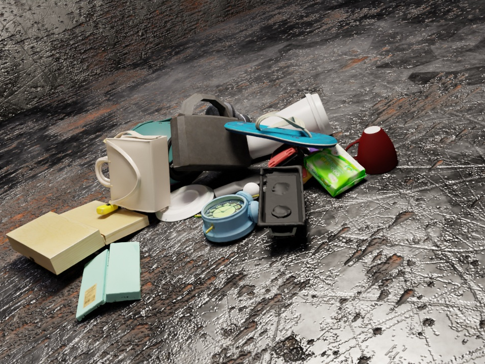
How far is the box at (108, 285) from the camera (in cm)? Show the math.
Edges: (138, 242), (78, 320)
Physical span across the view ≈ 20.3 cm
Span in the image = √((138 - 78)² + (320 - 242)²) = 98 px
Focal length ≈ 460 px
Distance = focal length × physical span / span in the image = 460 × 20.3 / 98 = 95.3 cm
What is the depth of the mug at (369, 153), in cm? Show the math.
Edges: (362, 133), (394, 168)
Physical span across the view ≈ 10.7 cm
Span in the image = √((394 - 362)² + (168 - 133)²) = 47 px
Distance = focal length × physical span / span in the image = 460 × 10.7 / 47 = 104.7 cm
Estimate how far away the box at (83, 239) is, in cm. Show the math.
Edges: (6, 235), (148, 219)
Physical span across the view ≈ 34.6 cm
Span in the image = √((148 - 6)² + (235 - 219)²) = 143 px
Distance = focal length × physical span / span in the image = 460 × 34.6 / 143 = 111.3 cm
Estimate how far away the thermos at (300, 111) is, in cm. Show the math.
Edges: (247, 139), (326, 112)
Physical span across the view ≈ 22.3 cm
Span in the image = √((326 - 247)² + (139 - 112)²) = 83 px
Distance = focal length × physical span / span in the image = 460 × 22.3 / 83 = 123.6 cm
